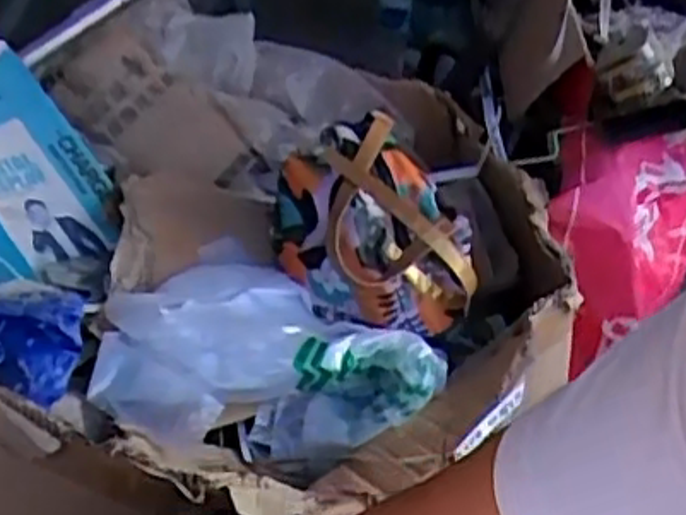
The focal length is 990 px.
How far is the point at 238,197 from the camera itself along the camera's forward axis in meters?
1.09

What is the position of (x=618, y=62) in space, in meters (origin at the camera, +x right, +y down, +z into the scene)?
(0.257, -0.182, 0.922)

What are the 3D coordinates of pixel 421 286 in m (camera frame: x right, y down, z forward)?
(0.069, 0.025, 0.866)

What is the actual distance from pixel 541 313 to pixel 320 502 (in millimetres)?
250

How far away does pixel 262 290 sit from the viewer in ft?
2.87

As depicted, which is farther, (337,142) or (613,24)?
(613,24)

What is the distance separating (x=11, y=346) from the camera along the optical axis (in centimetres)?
73.4

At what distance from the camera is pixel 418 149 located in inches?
41.41

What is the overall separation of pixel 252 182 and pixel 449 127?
0.734 ft

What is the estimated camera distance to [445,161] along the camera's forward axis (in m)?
1.06

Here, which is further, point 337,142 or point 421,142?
point 421,142

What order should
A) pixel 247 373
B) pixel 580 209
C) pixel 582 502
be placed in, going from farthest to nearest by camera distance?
pixel 580 209 → pixel 247 373 → pixel 582 502

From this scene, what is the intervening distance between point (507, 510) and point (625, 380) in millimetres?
57

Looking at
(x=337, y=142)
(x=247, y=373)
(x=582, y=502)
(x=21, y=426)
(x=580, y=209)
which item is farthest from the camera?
(x=580, y=209)

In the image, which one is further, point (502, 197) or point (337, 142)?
point (502, 197)

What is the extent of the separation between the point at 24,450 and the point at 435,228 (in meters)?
0.37

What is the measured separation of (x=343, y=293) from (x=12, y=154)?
1.168 ft

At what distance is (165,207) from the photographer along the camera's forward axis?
1.02 metres

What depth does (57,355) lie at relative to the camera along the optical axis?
74.4cm

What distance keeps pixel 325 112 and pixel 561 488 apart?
0.82 metres

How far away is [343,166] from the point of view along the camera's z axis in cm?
86.4

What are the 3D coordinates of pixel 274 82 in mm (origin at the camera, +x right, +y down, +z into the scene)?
(-77, -196, 1114)

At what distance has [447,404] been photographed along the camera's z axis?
79.5cm
